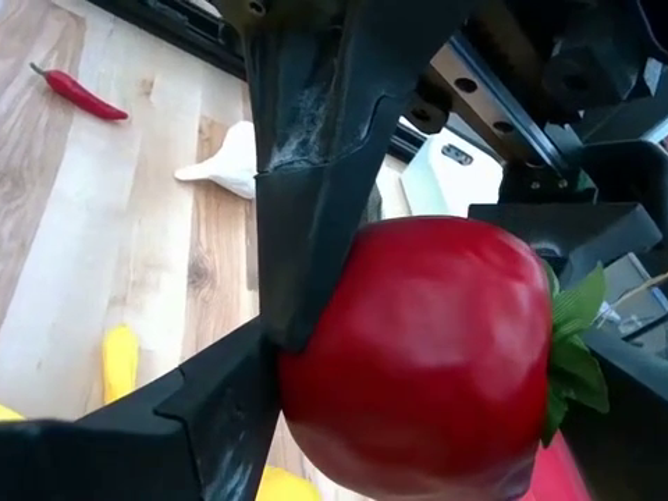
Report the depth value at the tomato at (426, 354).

Its depth is about 77 mm.

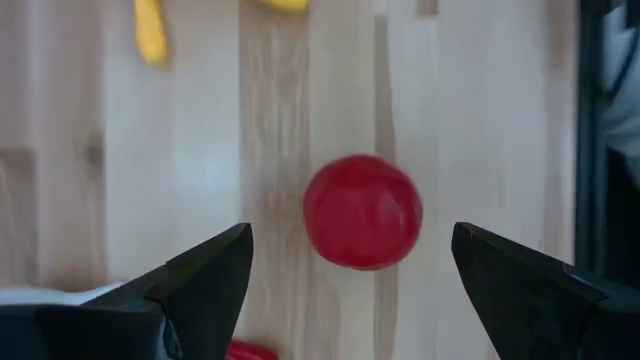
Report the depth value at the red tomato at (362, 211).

Its depth is about 169 mm.

